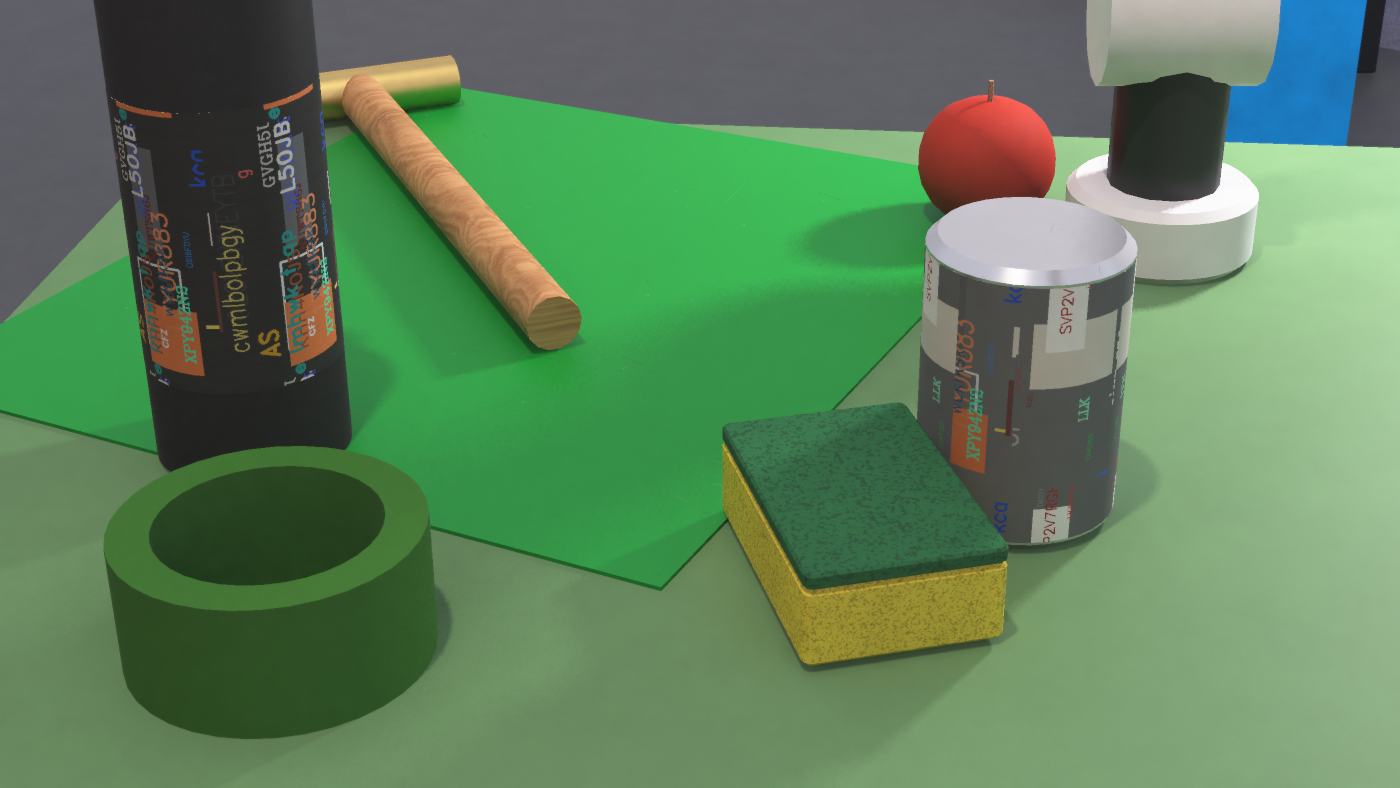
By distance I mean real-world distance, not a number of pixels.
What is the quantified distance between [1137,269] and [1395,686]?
31.7 cm

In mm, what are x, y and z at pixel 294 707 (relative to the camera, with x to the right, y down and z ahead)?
(-127, 98, 663)

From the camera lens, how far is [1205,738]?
663 millimetres

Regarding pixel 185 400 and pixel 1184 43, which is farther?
pixel 1184 43

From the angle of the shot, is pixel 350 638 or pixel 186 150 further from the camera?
pixel 186 150

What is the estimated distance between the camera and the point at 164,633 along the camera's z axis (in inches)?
25.81

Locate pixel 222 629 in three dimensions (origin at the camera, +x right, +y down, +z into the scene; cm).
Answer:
(-14.6, 7.2, 64.8)

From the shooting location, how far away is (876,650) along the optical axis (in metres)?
0.698

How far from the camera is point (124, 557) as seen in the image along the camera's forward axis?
0.672 m

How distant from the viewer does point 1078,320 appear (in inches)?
28.36

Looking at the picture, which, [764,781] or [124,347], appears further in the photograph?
[124,347]

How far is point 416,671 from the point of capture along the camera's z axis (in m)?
0.692

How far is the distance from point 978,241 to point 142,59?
0.296 metres

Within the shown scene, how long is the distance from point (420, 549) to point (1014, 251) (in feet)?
0.744

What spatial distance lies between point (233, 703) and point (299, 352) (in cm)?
17.2

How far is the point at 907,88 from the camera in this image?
10.821ft

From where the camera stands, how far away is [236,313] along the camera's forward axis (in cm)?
77.2
